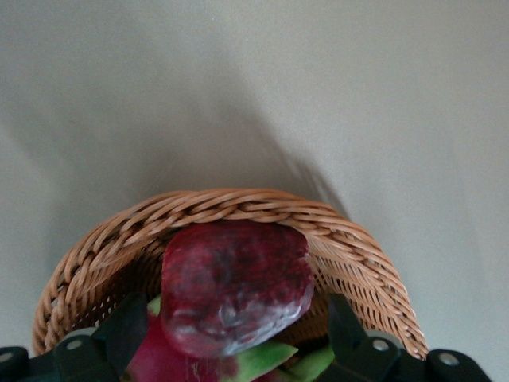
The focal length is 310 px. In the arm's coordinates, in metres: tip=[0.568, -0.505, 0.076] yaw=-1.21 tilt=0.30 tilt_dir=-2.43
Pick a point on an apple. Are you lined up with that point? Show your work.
Apple: pixel (235, 284)
Going straight down, the gripper lands at: (237, 311)
Gap right in the image ≈ 0.000 m
Gap up in the image ≈ 0.022 m
Image right, in the arm's axes = (cos(yaw), sin(yaw)) = (cos(-1.21), sin(-1.21)) = (0.353, -0.936)
Image up, in the arm's axes = (-sin(yaw), cos(yaw)) = (0.936, 0.353)
Move = gap right * image right + gap up * image up = 0.000 * (0.353, -0.936) + 0.022 * (0.936, 0.353) = (0.021, 0.008) m
Target = tip + move = (0.568, -0.505) + (0.021, 0.008) = (0.589, -0.497) m
Distance to move = sqrt(0.021^2 + 0.008^2) = 0.022 m
Lined up (within 0.02 m)? 0.022 >= 0.02, so no
